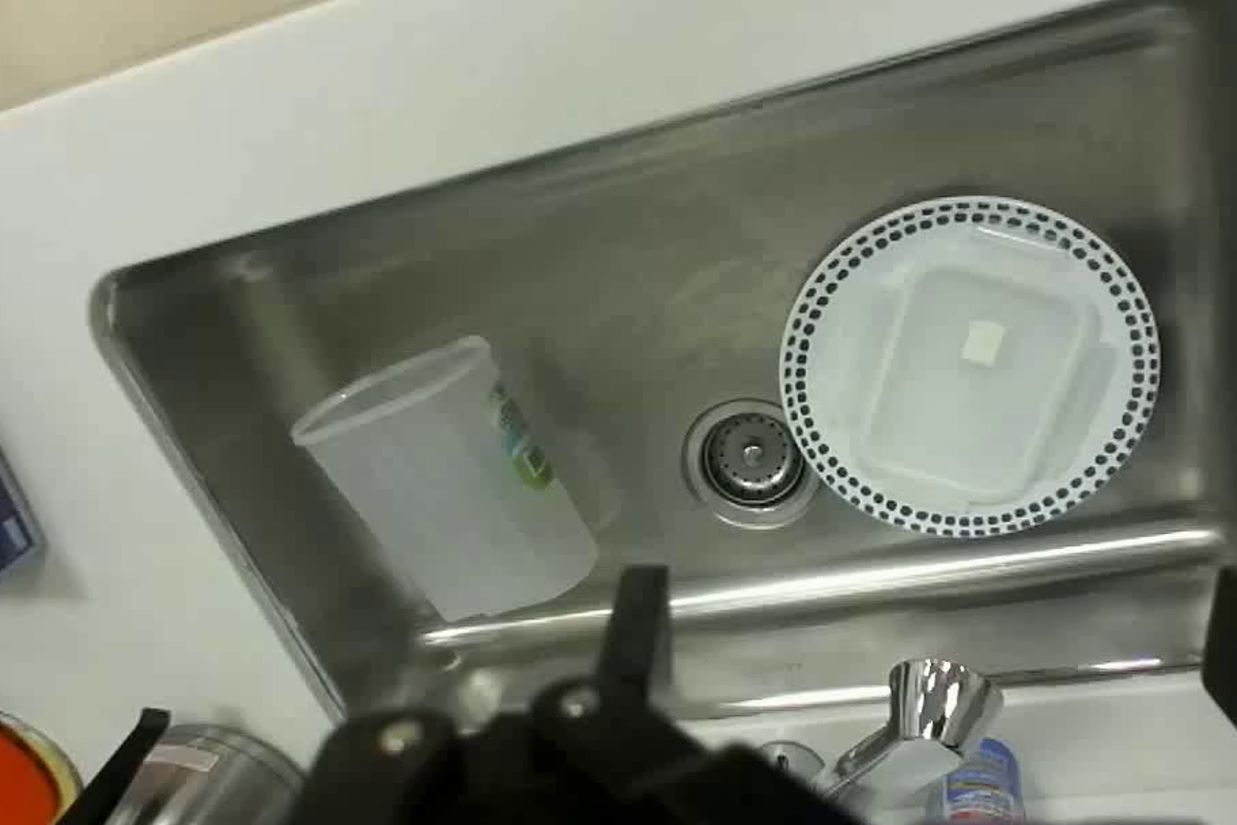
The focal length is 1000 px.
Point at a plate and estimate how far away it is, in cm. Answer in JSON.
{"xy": [809, 367], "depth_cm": 75.0}
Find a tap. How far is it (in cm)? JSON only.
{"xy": [938, 706], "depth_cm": 49.7}
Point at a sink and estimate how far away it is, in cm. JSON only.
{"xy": [632, 326], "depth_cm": 76.4}
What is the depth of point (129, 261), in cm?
60.8
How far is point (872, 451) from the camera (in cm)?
77.2
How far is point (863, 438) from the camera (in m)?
0.769
